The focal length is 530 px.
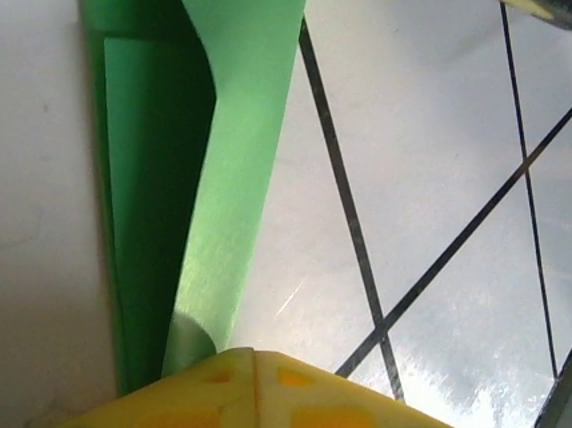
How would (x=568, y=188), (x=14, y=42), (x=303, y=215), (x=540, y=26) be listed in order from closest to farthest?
(x=14, y=42)
(x=303, y=215)
(x=540, y=26)
(x=568, y=188)

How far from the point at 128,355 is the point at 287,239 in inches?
1.54

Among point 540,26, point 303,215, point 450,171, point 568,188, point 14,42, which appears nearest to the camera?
point 14,42

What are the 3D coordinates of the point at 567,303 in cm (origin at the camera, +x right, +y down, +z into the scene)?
(12.1, 3.8, 24.1)

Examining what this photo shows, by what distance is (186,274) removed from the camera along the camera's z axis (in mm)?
86

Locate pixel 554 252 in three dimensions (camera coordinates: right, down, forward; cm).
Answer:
(10.8, 1.5, 22.4)

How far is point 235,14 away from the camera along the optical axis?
0.278ft

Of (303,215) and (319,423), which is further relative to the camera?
(303,215)

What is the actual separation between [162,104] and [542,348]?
0.196 metres

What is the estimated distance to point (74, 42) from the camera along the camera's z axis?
71 mm

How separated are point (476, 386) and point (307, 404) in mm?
121

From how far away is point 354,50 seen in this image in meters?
0.118

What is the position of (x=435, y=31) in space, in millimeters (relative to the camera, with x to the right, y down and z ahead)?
(40, -50, 144)

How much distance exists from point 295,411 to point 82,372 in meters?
0.032

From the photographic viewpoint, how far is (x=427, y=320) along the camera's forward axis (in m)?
0.150

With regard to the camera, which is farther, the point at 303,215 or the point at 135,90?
the point at 303,215

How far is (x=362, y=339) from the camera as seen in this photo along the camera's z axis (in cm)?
12.8

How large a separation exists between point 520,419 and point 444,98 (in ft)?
0.428

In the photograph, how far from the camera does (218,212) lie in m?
0.090

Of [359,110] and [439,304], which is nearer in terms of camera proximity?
[359,110]

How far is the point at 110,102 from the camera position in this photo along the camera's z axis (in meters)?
0.075

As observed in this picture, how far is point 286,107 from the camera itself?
104mm

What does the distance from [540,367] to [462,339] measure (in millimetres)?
75
